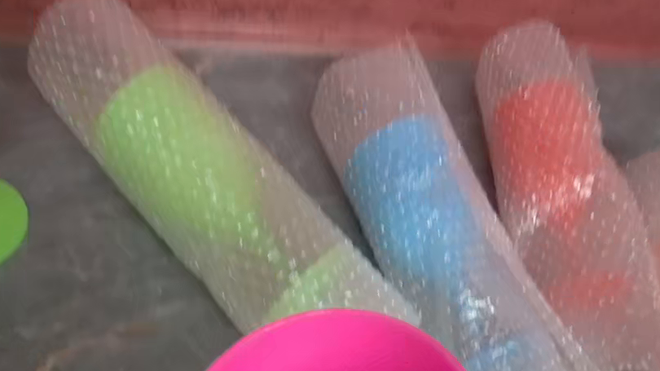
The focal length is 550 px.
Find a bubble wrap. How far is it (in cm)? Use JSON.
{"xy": [201, 179], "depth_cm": 33.9}
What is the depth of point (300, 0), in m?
0.52
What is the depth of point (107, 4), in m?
0.38
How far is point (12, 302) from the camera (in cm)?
35.7
